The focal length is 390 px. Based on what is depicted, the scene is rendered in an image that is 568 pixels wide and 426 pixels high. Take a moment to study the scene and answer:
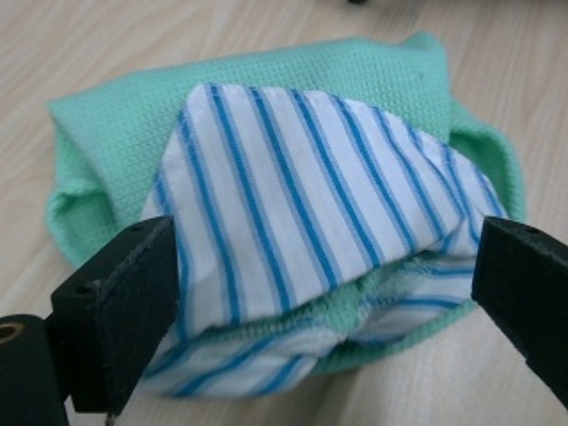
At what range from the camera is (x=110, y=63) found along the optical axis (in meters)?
0.18

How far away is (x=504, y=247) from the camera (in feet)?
0.27

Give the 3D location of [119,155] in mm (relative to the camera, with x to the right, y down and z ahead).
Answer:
(-57, -20, 136)

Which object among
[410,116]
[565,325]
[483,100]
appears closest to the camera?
[565,325]

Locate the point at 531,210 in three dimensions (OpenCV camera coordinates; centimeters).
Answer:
(10.8, -0.1, 16.5)

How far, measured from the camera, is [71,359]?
0.207 feet

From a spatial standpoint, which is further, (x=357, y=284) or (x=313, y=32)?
(x=313, y=32)

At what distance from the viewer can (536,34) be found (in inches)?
8.18

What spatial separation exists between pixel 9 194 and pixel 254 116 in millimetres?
108

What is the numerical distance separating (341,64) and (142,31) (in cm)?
10.9

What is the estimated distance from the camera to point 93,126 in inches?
5.50

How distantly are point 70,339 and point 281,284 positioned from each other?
0.05 m

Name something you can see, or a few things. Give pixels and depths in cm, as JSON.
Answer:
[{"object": "striped cloth", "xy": [307, 213], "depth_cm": 11.1}]

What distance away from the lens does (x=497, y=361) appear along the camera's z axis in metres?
0.14

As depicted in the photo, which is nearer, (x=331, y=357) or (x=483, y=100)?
(x=331, y=357)

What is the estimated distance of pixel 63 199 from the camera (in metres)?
0.14

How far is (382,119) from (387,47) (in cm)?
4.1

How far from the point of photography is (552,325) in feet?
0.23
